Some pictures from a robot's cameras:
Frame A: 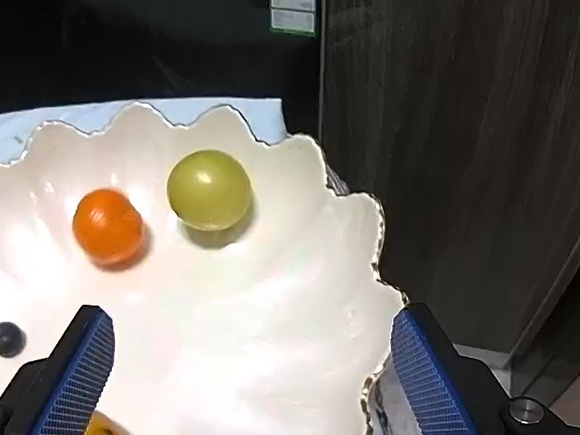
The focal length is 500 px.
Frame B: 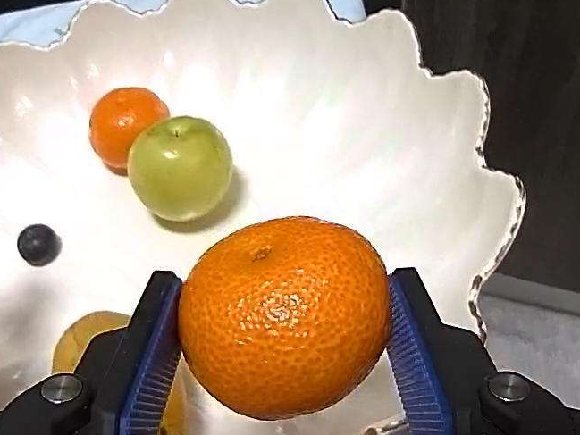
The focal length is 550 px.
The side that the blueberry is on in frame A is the left.
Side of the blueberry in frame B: left.
